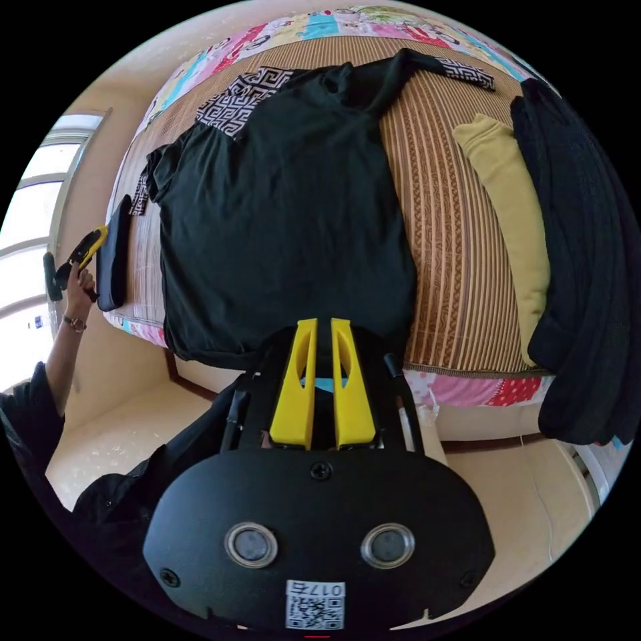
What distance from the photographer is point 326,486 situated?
4.1 centimetres

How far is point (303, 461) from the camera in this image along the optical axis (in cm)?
4.7
